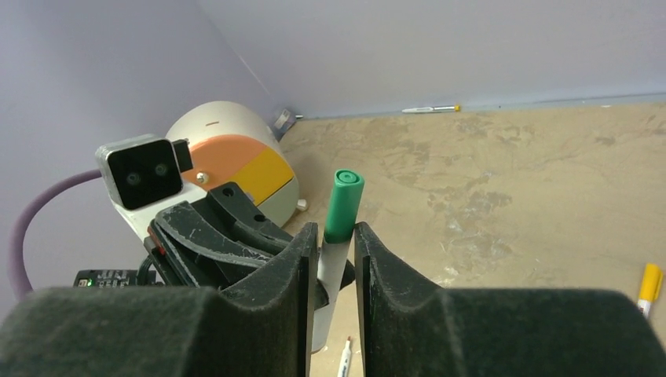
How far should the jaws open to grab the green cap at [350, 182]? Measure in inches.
0.4 in.
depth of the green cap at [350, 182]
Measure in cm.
12.7 cm.
